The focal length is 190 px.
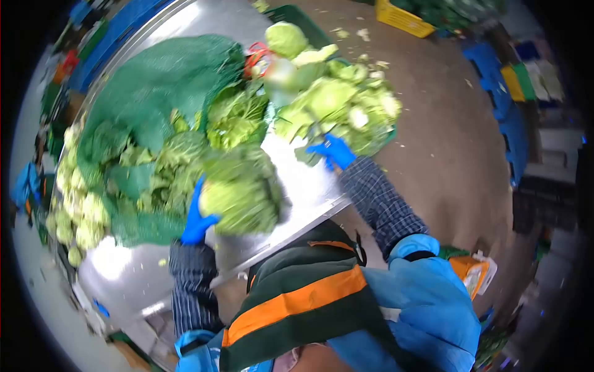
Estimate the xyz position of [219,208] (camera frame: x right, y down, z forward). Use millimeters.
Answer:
(-154, 32, 336)

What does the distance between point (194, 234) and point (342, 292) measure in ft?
1.022

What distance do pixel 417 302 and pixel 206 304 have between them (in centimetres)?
38.3

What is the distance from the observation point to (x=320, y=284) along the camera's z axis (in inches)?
9.39

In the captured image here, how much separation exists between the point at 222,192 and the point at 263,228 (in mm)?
133

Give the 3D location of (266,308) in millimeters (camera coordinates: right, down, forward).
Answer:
(-47, 160, 224)

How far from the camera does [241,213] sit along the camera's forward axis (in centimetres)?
35.6

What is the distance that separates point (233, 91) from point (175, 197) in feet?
1.126

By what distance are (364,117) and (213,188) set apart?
1.427ft

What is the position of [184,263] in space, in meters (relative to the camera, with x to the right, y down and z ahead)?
(-0.239, 0.148, 0.318)

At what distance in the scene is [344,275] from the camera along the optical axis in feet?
0.797

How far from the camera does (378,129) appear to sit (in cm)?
48.7

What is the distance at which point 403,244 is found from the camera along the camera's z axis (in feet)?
0.928

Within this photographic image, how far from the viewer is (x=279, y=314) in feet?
0.667

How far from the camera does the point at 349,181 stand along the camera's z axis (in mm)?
421

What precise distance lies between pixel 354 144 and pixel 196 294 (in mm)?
541

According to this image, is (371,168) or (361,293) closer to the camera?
(361,293)

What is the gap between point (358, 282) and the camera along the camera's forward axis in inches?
8.68

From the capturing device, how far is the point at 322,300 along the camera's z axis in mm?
207
